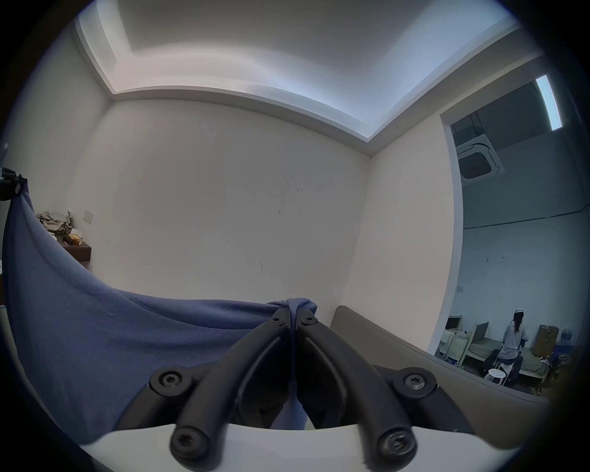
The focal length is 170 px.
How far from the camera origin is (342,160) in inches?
55.39

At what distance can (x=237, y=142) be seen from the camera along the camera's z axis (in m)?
1.218

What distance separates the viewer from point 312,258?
50.50 inches

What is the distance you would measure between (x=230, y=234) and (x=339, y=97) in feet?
4.986

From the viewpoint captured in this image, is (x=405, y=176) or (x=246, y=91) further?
(x=246, y=91)

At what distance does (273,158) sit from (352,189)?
701mm

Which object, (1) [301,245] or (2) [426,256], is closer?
(2) [426,256]

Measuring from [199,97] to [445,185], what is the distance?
6.515 feet

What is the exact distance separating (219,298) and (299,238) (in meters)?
0.726

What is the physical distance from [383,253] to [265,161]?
3.538 ft

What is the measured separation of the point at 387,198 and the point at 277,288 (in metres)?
1.024

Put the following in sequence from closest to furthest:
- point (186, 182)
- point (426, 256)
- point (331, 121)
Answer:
point (426, 256), point (186, 182), point (331, 121)

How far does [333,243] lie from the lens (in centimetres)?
132.9

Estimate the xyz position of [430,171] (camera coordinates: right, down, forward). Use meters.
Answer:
(0.776, -0.376, 0.761)

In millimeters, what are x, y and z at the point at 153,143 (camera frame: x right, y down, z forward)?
(-1249, -823, 1052)

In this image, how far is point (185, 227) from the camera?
3.598 ft

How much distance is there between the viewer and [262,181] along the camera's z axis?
4.073 ft

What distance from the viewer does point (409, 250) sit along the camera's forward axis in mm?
817

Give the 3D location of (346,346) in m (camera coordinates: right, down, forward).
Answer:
(0.023, 0.049, 0.065)

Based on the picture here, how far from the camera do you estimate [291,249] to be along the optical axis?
4.109 feet

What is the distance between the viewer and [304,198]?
1302 mm

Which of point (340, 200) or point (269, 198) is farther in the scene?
point (340, 200)

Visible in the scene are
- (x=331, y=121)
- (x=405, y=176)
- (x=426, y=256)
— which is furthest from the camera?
(x=331, y=121)
